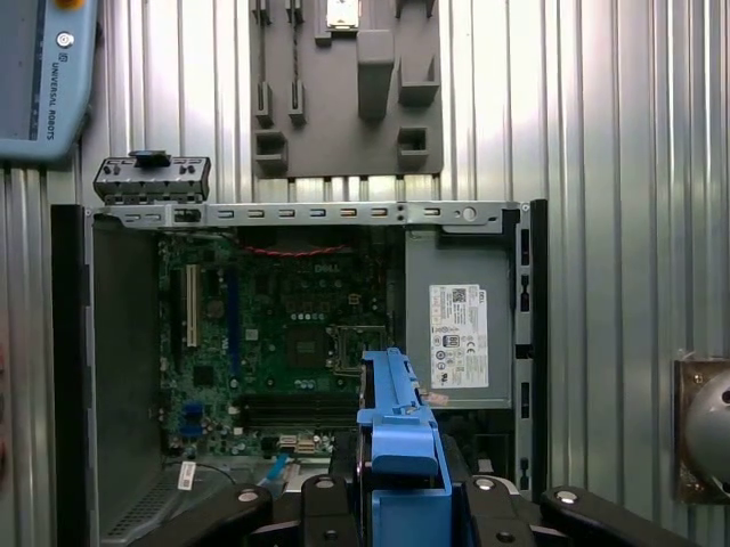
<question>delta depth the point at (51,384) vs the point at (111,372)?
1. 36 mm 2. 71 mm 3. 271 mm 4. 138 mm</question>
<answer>4.</answer>
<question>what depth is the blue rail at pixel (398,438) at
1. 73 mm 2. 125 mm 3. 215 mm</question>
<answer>2.</answer>
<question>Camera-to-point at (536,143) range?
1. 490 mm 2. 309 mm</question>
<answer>1.</answer>
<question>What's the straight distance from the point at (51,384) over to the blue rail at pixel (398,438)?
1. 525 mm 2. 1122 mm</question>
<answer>1.</answer>
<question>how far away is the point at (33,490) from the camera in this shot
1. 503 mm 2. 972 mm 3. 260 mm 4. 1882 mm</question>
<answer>1.</answer>
